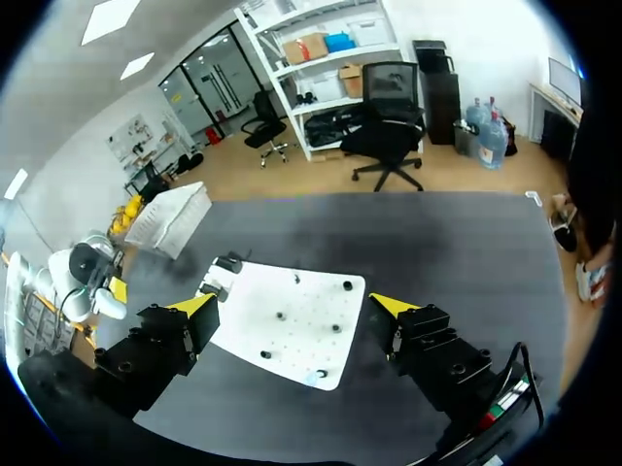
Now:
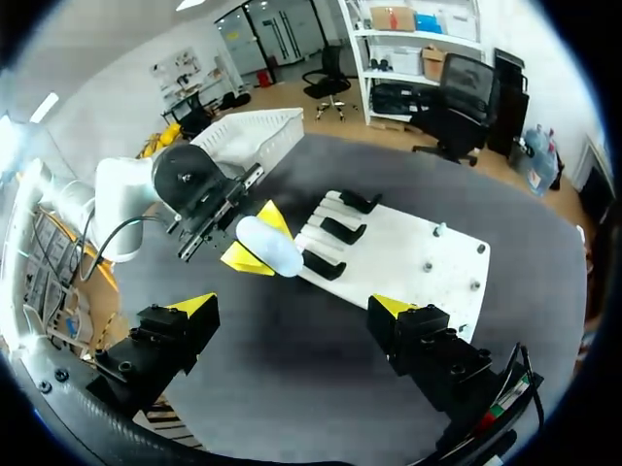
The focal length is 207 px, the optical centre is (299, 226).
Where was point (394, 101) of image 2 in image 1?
[326, 131]
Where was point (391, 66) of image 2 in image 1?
[315, 97]
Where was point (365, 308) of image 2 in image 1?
[233, 354]
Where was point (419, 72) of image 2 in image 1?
[342, 94]
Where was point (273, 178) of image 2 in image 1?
[185, 251]
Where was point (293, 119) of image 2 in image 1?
[195, 195]
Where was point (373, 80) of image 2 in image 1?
[304, 115]
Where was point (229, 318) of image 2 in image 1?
hidden
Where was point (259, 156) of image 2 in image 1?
[170, 236]
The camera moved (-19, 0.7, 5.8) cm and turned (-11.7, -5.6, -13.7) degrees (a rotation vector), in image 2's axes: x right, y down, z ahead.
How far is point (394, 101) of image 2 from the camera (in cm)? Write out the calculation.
Match in image 1: (326, 131)
Lens distortion: too large to triangulate
Depth by eye ≈ 150.2 cm
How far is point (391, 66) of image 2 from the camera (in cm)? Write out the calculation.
Match in image 1: (315, 97)
Lens distortion: too large to triangulate
Depth by eye ≈ 124.9 cm
